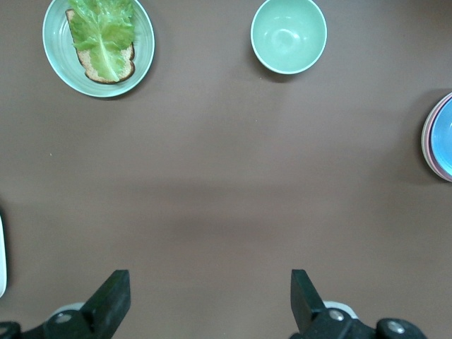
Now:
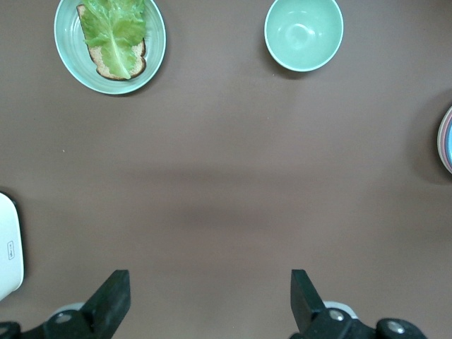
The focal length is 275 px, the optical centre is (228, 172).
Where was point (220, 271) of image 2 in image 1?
[211, 275]
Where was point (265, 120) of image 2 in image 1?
[254, 122]
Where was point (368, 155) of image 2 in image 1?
[355, 156]
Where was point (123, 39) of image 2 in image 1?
[112, 43]
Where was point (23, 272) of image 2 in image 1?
[6, 280]
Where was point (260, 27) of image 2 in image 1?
[246, 31]
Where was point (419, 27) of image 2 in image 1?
[398, 33]
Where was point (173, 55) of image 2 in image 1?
[162, 59]
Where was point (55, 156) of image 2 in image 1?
[42, 160]
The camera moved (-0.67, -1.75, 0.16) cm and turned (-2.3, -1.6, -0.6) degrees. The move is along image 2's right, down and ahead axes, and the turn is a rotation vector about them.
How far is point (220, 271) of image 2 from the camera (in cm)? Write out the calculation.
Match in image 1: (211, 275)
Lens distortion: small
With the camera's turn undone = (211, 275) rotated by (2.3, 1.6, 0.6) degrees = (218, 262)
Shift in y = 262 - 271 = -9 px, too small to triangulate
Estimated depth: about 60.5 cm
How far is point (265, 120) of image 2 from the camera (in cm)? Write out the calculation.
Match in image 1: (254, 122)
Lens distortion: small
With the camera's turn undone = (254, 122) rotated by (2.3, 1.6, 0.6) degrees = (263, 111)
Shift in y = 111 - 120 = -9 px, too small to triangulate
Estimated depth: about 54.1 cm
